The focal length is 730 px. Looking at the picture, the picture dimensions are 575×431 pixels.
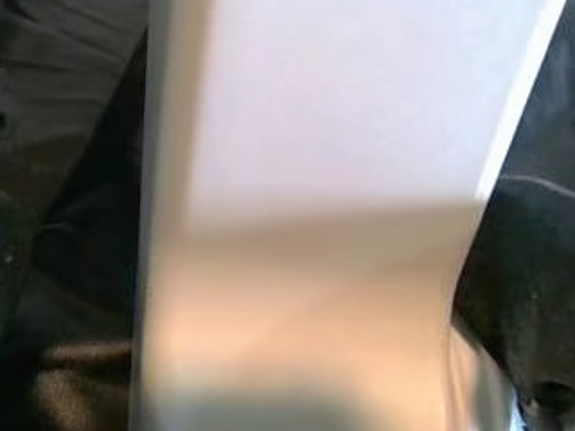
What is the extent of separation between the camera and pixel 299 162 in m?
0.07

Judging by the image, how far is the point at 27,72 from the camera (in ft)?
0.76

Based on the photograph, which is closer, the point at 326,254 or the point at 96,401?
the point at 326,254

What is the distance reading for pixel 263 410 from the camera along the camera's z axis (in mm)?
84

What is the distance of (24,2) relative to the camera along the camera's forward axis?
0.28 metres

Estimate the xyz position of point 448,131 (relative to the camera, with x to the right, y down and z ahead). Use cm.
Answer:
(1.5, -0.8, 7.3)

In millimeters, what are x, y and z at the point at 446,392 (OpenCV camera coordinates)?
(17, 19, 85)

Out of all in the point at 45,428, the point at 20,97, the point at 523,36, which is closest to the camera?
the point at 523,36

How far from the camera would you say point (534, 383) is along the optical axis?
0.276 feet

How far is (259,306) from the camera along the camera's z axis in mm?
80

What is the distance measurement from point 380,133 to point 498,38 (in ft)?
0.04

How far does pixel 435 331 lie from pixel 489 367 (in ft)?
0.04

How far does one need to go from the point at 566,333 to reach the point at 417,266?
16 mm

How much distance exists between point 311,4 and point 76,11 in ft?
0.79

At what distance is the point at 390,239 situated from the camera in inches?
3.09

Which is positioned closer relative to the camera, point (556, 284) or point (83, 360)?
point (556, 284)

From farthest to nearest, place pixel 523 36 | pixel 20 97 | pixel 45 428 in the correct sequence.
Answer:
pixel 20 97, pixel 45 428, pixel 523 36

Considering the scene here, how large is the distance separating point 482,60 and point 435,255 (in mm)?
21

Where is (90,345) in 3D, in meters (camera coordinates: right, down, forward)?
(-0.033, 0.022, 0.122)

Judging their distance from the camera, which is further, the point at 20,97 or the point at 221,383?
the point at 20,97

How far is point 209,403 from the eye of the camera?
0.271ft

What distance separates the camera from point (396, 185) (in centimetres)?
7.5
